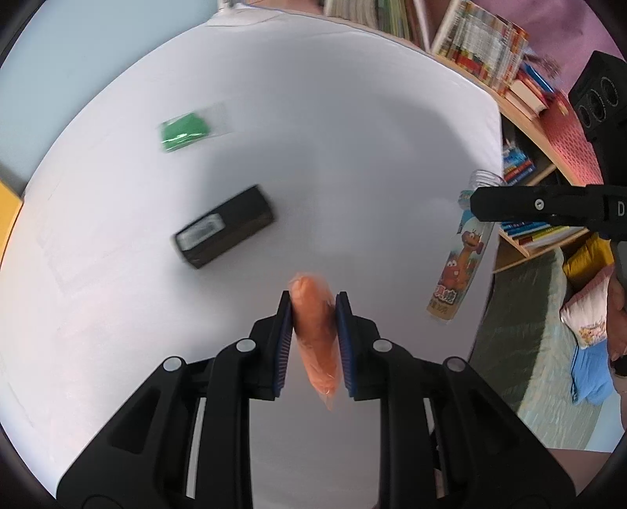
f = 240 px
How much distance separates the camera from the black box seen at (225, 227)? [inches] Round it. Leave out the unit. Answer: 7
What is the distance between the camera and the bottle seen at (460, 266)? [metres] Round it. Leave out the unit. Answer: 0.13
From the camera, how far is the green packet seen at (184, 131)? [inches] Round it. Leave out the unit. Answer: 9
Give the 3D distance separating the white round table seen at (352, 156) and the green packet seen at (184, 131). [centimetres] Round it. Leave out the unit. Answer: 19
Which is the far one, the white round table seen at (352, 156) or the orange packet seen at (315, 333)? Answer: white round table
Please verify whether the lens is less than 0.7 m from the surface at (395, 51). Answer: yes
